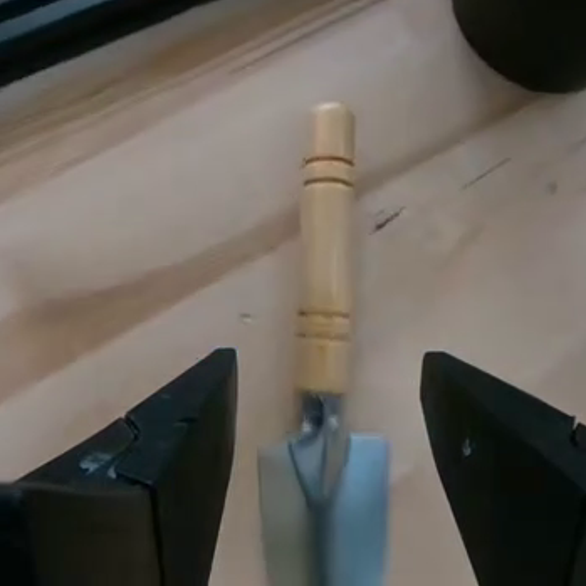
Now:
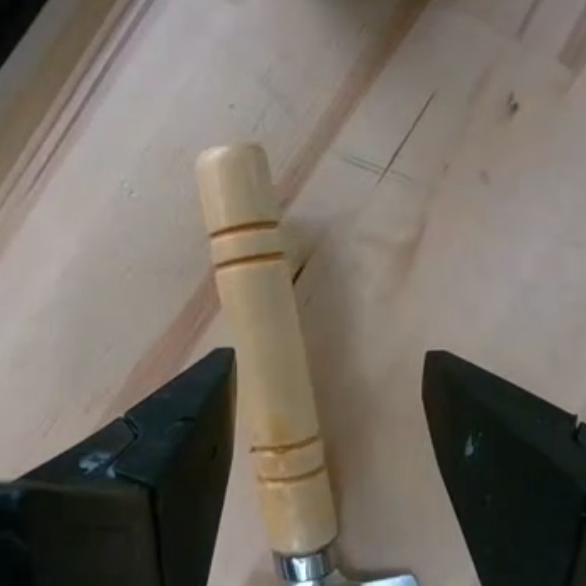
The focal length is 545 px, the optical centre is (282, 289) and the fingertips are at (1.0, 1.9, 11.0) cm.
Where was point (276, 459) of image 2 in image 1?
[322, 321]
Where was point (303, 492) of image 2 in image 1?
[340, 351]
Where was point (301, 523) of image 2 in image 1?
[334, 371]
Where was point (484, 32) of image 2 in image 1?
[551, 138]
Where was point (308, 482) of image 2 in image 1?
[349, 348]
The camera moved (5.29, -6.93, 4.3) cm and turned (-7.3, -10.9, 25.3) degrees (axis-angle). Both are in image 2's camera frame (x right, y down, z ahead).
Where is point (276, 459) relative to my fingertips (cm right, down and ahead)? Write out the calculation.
Match in image 1: (322, 321)
Lens distortion: small
With the camera's turn undone = (322, 321) rotated by (7.3, 10.9, -25.3) degrees = (421, 209)
Parallax in y = 209 - 459 = -250 px
Pixels from centre = 209 - 289 = -80 px
Depth = (focal length * move down - pixels from centre * move ahead) / parallax = (545 * (-6.93) - (-80) * 4.3) / (-250) = (-3776.85 - (-344)) / (-250) = -3432.85 / (-250) = 13.7 cm
Right of the camera = (x - centre x) * depth / focal length = (276 - 282) * 13.7 / 545 = -0.2 cm
Down from the camera = (y - centre y) * depth / focal length = (459 - 289) * 13.7 / 545 = 4.3 cm
Offset = (right, down, depth) - fingertips = (-0.2, 4.3, 13.7) - (1.0, 1.9, 11.0) = (-1.2, 2.4, 2.7) cm
Between the fingers? no
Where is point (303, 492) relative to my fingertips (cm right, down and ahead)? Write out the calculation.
Match in image 1: (340, 351)
Lens distortion: small
With the camera's turn undone = (340, 351) rotated by (7.3, 10.9, -25.3) degrees = (451, 229)
Parallax in y = 229 - 492 = -263 px
Pixels from centre = 229 - 289 = -60 px
Depth = (focal length * move down - pixels from centre * move ahead) / parallax = (545 * (-6.93) - (-60) * 4.3) / (-263) = (-3776.85 - (-258)) / (-263) = -3518.85 / (-263) = 13.4 cm
Right of the camera = (x - centre x) * depth / focal length = (303 - 282) * 13.4 / 545 = 0.5 cm
Down from the camera = (y - centre y) * depth / focal length = (492 - 289) * 13.4 / 545 = 5.0 cm
Offset = (right, down, depth) - fingertips = (0.5, 5.0, 13.4) - (1.0, 1.9, 11.0) = (-0.5, 3.1, 2.4) cm
Between the fingers? no
